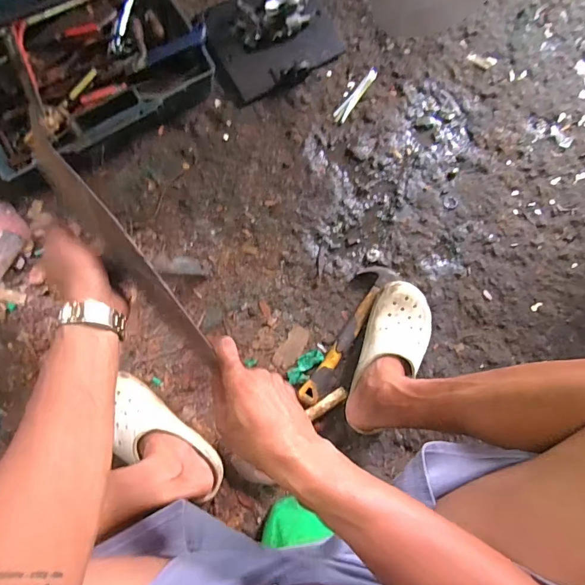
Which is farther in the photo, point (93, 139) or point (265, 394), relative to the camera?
point (93, 139)

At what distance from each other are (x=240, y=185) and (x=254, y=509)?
1.908ft

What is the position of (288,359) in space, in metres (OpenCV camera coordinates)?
(-0.008, 0.120, 0.722)

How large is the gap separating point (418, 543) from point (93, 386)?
0.975 feet

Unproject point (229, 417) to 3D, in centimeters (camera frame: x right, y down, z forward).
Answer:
(-5.9, 11.5, 37.3)

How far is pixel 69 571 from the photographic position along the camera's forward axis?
287 mm

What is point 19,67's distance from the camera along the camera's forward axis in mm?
726

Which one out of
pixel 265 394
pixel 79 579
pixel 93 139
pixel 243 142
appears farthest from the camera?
pixel 243 142

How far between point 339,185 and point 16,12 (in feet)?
2.214

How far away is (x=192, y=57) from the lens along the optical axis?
2.654 feet

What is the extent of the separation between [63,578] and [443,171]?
80.4 centimetres

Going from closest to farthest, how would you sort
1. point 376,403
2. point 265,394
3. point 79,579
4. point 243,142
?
point 79,579 < point 265,394 < point 376,403 < point 243,142

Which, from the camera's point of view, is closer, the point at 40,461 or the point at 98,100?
the point at 40,461

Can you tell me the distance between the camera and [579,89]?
80.2cm

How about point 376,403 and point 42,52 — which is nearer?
point 376,403

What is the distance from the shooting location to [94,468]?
1.061 ft

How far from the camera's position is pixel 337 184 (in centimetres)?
78.0

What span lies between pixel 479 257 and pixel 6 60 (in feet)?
3.070

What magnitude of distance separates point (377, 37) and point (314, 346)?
2.091 ft

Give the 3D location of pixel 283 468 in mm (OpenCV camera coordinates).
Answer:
(-8, 154, 352)

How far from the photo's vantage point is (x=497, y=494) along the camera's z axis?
40.3cm

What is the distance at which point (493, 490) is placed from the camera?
40.6 centimetres

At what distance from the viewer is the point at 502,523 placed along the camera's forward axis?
0.395m
